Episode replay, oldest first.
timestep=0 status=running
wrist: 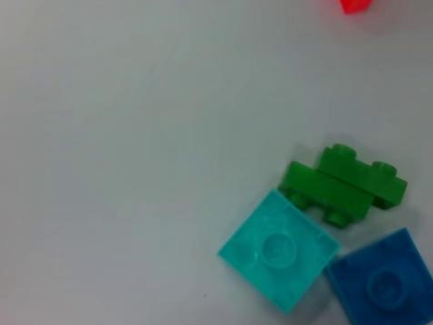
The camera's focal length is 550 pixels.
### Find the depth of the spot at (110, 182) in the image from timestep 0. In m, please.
0.208 m.

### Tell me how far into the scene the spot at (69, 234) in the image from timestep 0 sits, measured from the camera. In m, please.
0.203 m.

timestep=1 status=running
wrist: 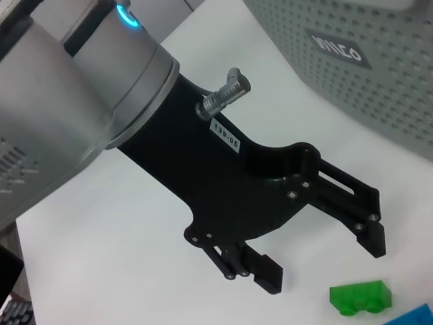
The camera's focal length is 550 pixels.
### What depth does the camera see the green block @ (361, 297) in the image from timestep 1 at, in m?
0.314 m.

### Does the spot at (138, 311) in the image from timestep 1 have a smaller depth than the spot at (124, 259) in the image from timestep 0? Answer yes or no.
No.

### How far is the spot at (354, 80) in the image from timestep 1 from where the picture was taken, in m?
0.337 m.

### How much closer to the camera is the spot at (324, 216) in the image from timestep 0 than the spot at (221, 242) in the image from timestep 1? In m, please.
0.102 m.

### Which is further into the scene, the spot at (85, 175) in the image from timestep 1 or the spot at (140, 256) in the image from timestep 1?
The spot at (85, 175) in the image from timestep 1.

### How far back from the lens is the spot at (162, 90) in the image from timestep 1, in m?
0.228 m.

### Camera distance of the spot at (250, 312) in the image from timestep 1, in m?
0.369 m.

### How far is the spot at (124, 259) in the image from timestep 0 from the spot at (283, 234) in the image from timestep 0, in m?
0.059 m.

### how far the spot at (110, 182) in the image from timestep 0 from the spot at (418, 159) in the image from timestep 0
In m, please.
0.117 m.

